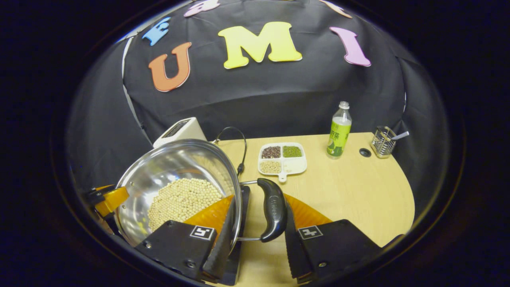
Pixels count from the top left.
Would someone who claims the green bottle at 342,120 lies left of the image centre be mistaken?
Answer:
Yes
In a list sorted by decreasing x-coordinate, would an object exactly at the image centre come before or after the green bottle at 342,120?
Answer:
After
